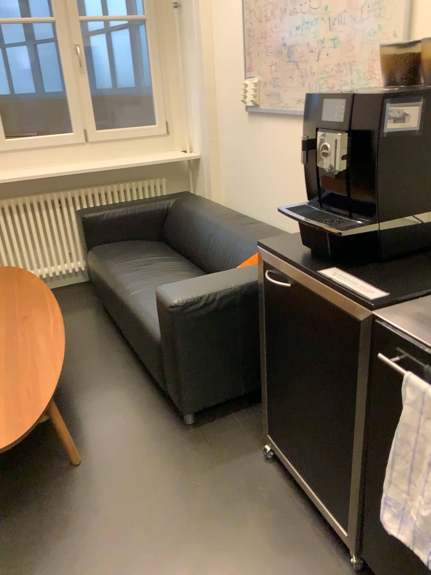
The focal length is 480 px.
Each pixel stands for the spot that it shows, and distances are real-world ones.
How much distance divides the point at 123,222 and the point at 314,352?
85.1 inches

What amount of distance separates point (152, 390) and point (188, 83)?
2.16m

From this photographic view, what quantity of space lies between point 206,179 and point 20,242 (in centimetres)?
140

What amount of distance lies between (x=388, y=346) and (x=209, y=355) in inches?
39.5

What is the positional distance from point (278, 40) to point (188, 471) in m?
1.93

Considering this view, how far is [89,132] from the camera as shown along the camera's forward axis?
347 cm

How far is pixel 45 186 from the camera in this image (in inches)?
128

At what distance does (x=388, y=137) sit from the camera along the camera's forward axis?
1.20m

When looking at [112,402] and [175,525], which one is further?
[112,402]

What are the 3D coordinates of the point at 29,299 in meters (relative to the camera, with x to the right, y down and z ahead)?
(-0.98, 0.09, 2.53)

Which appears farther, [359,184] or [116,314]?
[116,314]

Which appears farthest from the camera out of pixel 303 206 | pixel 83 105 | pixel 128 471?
pixel 83 105

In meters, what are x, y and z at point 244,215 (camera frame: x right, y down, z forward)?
(0.18, -0.40, 2.93)

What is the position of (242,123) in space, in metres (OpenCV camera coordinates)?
(0.16, -0.92, 2.78)

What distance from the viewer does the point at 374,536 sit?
1284 mm

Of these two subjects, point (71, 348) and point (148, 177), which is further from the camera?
point (148, 177)

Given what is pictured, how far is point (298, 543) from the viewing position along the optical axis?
1.55 meters

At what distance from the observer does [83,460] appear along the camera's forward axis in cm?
195

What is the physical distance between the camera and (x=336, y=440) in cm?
138

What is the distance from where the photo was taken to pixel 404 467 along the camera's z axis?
1021mm

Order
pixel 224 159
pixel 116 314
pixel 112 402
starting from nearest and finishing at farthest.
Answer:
pixel 112 402
pixel 116 314
pixel 224 159

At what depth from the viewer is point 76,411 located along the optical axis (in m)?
2.25

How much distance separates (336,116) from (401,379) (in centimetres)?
70
